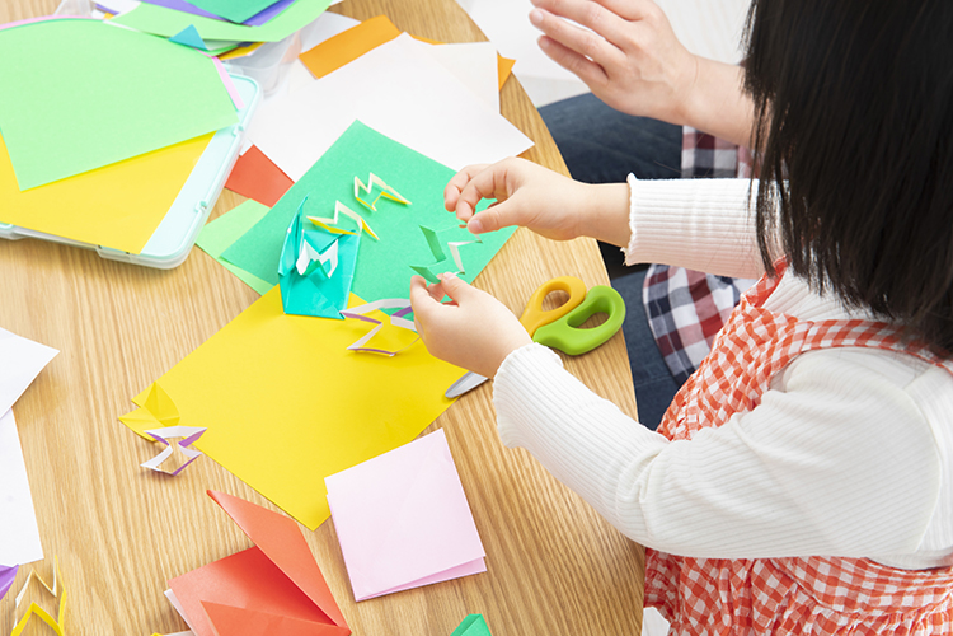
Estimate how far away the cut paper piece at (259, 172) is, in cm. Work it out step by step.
Opposite edges: (236, 160), (278, 199)
True size ≈ 5.8 cm
Size in the image = √((278 − 236)² + (199 − 160)²) = 57 px
Focal length ≈ 670 px
Depth = focal length × true size ÷ size in the image = 670 × 5.8 ÷ 57 = 68.2 cm
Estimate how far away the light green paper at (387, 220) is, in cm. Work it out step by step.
Opposite edges: (273, 284), (409, 148)
True size ≈ 19.0 cm
Size in the image = √((409 − 273)² + (284 − 148)²) = 192 px
Depth = focal length × true size ÷ size in the image = 670 × 19.0 ÷ 192 = 66.3 cm
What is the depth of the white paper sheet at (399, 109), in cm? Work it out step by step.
Opposite edges: (258, 148), (521, 132)
True size ≈ 28.5 cm
Size in the image = √((521 − 258)² + (148 − 132)²) = 263 px
Depth = focal length × true size ÷ size in the image = 670 × 28.5 ÷ 263 = 72.6 cm
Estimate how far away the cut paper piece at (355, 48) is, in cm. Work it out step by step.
Opposite edges: (306, 68), (391, 22)
True size ≈ 11.1 cm
Size in the image = √((391 − 306)² + (68 − 22)²) = 97 px
Depth = focal length × true size ÷ size in the image = 670 × 11.1 ÷ 97 = 76.7 cm
